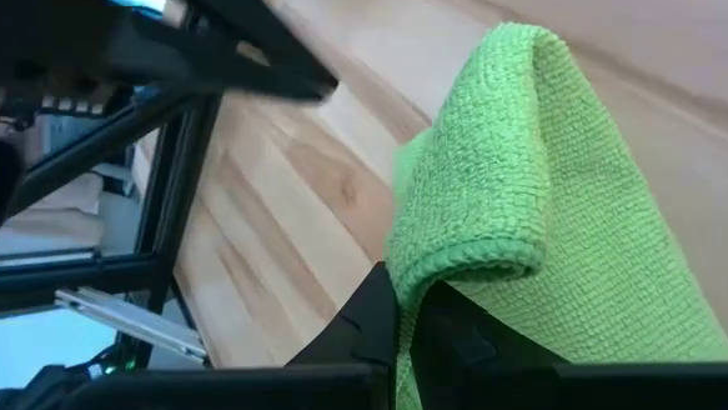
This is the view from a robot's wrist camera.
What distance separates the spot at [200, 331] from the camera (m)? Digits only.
0.411

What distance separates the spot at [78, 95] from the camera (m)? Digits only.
0.107

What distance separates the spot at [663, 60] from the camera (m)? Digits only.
0.132

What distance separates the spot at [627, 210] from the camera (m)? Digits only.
0.133

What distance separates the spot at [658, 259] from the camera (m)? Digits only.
0.127

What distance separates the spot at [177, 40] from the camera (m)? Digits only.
0.099

